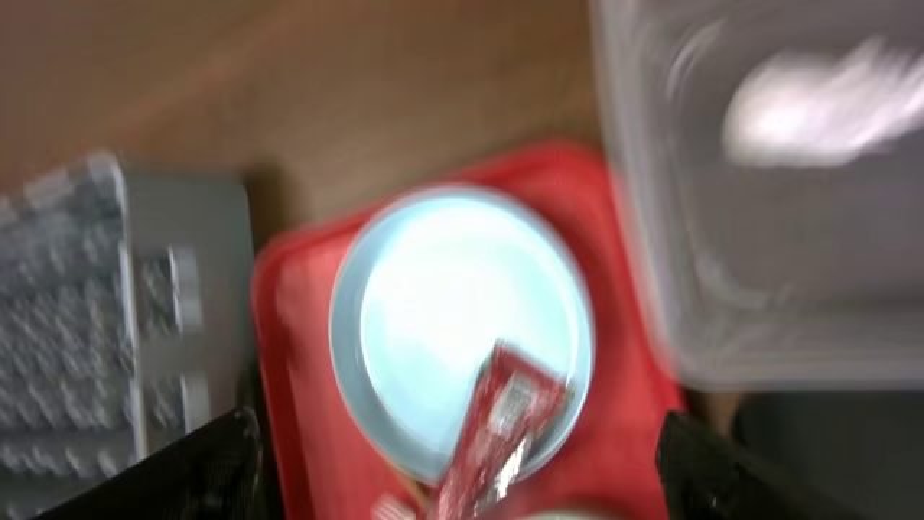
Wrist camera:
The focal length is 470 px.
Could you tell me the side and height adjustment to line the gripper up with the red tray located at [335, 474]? Left by 0.095 m, down by 0.230 m
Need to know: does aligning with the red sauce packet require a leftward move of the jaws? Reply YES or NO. NO
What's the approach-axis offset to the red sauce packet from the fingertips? About 0.150 m
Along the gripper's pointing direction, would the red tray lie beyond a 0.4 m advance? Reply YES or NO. NO
